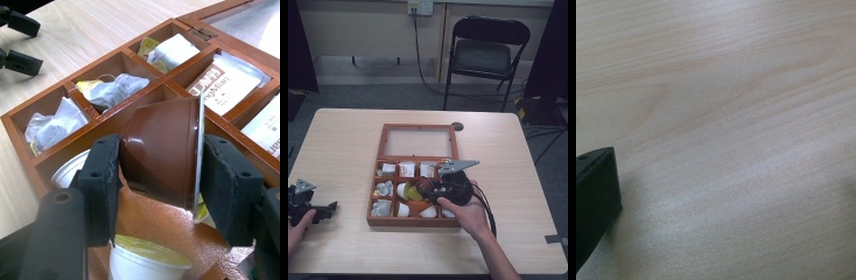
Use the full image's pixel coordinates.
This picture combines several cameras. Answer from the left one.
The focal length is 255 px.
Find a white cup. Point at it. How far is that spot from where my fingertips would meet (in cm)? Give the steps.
Where the fingertips would meet: pixel (158, 154), depth ≈ 11.2 cm
White cup: pixel (148, 263), depth ≈ 13.3 cm
Ahead = object depth − fingertip depth = 13.3 − 11.2 = 2.1 cm
Right of the fingertips ≈ -0.3 cm
Down from the fingertips ≈ 5.8 cm
Distance = √(ahead² + right² + down²) = √(2.1² + (-0.3)² + 5.8²) = 6.2 cm
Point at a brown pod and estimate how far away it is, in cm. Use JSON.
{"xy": [162, 152], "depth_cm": 9.0}
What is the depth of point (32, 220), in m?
0.215
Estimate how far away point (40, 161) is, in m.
0.184
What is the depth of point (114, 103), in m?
0.213
